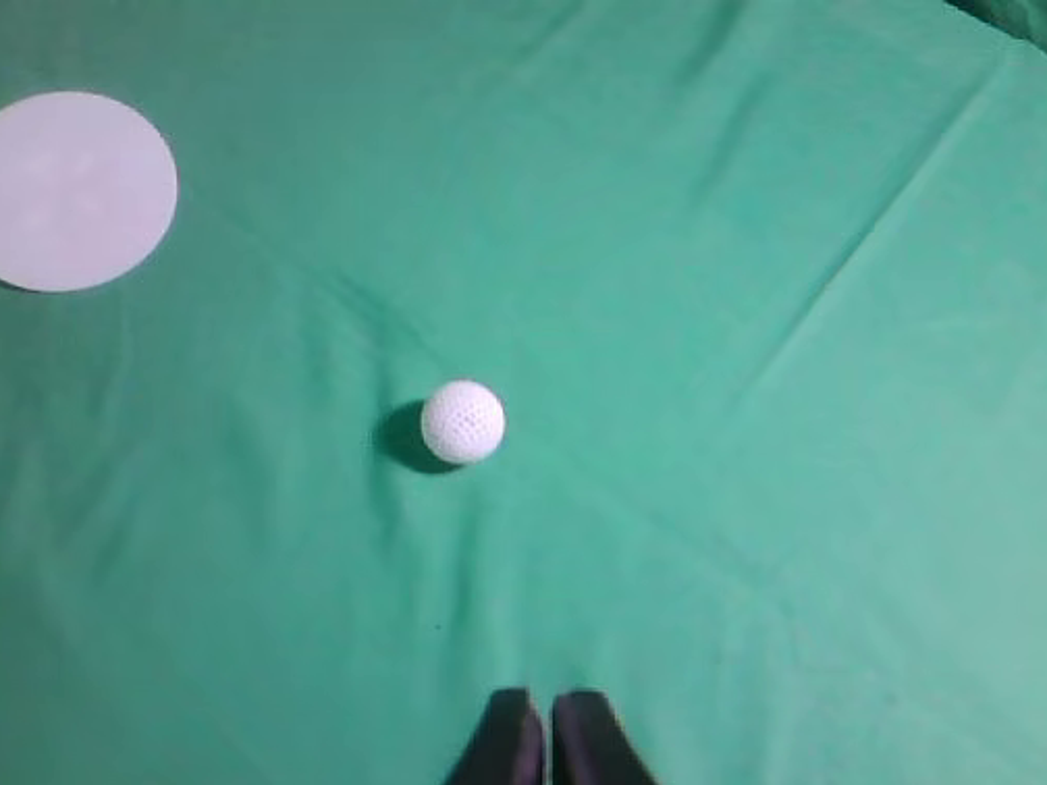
Can you tell whether the ball at (462,416) is broader than 18mm?
Yep.

What's the distance to the ball at (462,416) from the camera position?
478mm.

